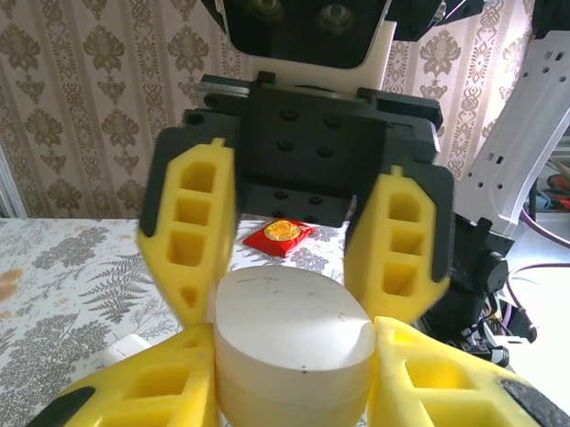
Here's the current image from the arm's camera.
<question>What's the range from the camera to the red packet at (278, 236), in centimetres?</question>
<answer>about 59.3cm</answer>
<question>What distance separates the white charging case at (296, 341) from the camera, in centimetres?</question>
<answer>about 7.3cm</answer>
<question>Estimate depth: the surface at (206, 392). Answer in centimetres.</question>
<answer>about 6.5cm</answer>
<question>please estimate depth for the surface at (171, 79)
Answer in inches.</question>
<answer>about 24.3in</answer>
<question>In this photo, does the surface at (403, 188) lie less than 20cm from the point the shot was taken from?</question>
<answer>yes</answer>
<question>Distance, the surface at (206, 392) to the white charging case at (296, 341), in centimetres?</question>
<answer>about 2.0cm</answer>
